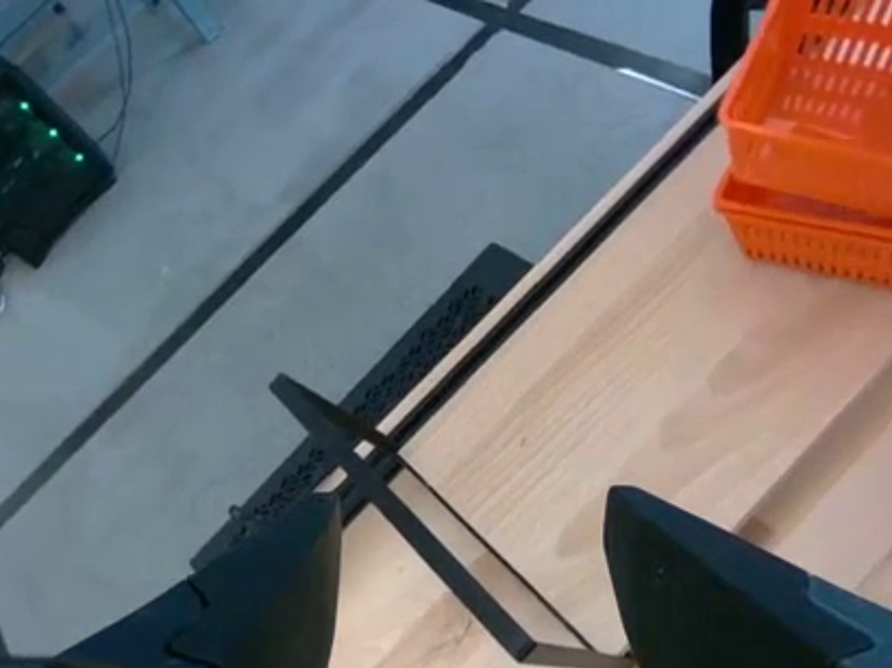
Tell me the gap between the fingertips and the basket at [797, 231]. 15.4 in
